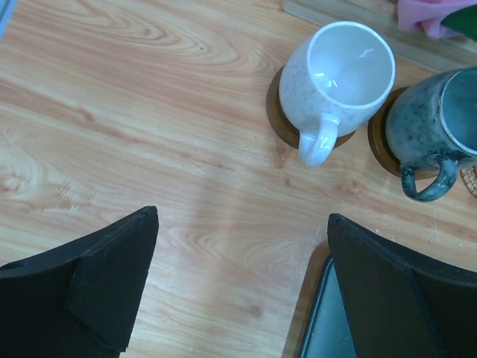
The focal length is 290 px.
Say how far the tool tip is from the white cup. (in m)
0.227 meters.

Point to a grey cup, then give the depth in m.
(440, 119), 0.243 meters

